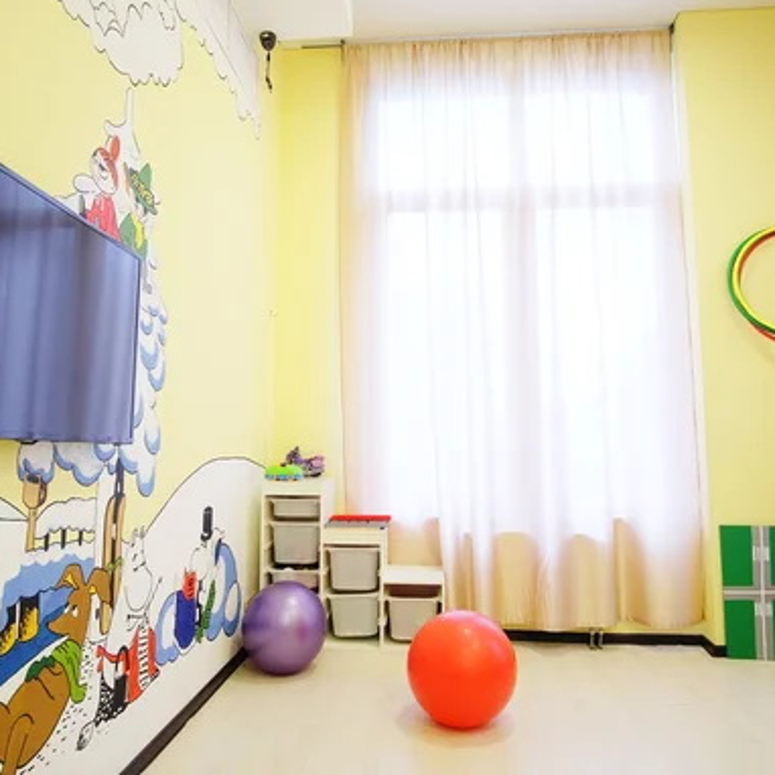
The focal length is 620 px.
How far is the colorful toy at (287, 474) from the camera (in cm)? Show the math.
Edge pixels: (265, 473), (304, 474)
Physical span ≈ 20.0 cm
Apparent span = √((304 - 265)² + (474 - 473)²) = 39 px
Depth = focal length · physical span / apparent span = 620 · 20.0 / 39 = 317.9 cm
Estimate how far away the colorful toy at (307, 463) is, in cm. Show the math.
Edge pixels: (285, 455), (324, 470)
Physical span ≈ 22.3 cm
Apparent span = √((324 - 285)² + (470 - 455)²) = 42 px
Depth = focal length · physical span / apparent span = 620 · 22.3 / 42 = 329.2 cm
